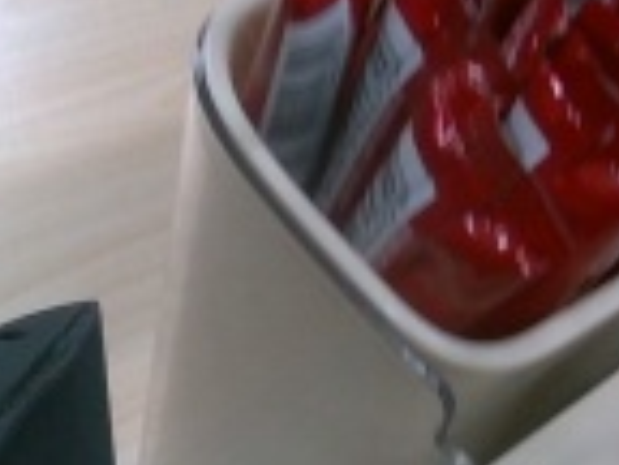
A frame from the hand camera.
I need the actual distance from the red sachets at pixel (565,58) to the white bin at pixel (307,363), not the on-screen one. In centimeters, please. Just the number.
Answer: 5.2
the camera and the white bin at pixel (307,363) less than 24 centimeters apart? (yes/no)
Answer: yes
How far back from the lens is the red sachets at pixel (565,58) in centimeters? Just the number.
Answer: 12.1
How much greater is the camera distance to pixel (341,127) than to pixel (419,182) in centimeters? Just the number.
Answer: 2.8
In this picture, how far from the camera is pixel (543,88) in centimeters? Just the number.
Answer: 12.1
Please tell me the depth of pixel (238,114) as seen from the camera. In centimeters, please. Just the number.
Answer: 12.6
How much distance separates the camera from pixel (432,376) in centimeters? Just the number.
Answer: 10.4
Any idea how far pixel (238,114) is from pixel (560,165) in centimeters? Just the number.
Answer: 4.3
